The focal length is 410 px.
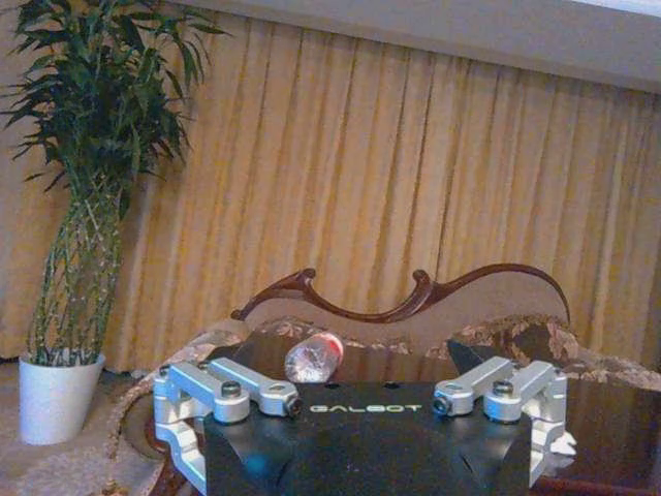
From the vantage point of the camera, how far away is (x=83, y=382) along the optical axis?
179.3 cm

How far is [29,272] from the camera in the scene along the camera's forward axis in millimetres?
2423

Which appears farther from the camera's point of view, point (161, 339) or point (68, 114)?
point (161, 339)

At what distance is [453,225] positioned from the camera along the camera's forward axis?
8.538 feet

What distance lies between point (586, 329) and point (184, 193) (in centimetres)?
272.9

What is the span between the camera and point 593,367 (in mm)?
1457

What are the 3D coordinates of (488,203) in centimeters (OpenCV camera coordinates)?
(100.4, -32.5, 261.7)

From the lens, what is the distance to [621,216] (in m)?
2.65

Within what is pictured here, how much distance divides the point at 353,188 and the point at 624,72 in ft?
5.61

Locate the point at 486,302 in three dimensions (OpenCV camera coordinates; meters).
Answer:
(0.763, 0.241, 2.003)

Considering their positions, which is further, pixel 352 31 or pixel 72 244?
pixel 352 31

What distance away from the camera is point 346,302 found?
2.54m

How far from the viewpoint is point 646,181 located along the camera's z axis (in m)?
2.67

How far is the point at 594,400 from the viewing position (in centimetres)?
71.1

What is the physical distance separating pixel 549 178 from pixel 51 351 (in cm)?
295.4

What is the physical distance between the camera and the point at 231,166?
2514 millimetres

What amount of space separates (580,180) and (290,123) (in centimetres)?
191.7

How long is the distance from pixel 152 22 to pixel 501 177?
229.2 cm

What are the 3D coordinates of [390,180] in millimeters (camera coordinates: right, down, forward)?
(368, -459, 2558)

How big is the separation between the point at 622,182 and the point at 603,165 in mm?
160
